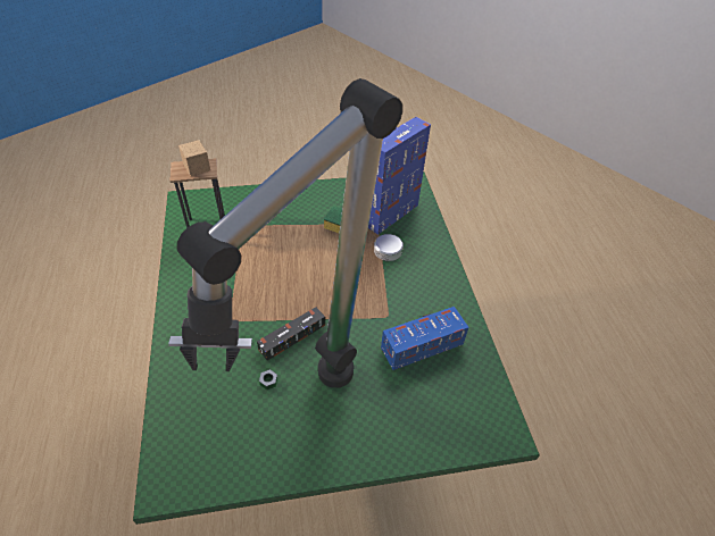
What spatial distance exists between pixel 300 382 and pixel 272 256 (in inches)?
17.00

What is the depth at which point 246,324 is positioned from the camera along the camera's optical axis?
1393mm

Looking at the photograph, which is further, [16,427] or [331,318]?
[16,427]

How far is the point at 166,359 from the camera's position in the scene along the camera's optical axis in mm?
1313

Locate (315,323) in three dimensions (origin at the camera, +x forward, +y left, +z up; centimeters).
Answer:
(135.7, 10.8, -14.1)

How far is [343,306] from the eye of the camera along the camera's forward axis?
1086mm

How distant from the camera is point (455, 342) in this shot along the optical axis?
4.414 feet

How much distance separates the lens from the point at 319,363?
1279 millimetres

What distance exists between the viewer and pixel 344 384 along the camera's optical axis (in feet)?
4.172

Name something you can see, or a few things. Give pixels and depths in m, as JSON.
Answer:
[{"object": "can", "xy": [388, 248], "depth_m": 1.549}, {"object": "box", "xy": [291, 333], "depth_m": 1.330}]

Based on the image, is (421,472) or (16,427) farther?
(16,427)

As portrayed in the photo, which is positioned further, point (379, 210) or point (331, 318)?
point (379, 210)

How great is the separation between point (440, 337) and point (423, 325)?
0.053m

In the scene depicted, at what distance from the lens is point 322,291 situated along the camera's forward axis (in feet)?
4.843

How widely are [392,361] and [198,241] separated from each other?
674 millimetres

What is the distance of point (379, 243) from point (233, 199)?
20.38 inches

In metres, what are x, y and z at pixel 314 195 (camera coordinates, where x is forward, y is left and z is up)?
(1.749, 0.143, 0.239)

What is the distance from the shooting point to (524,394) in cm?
220.6
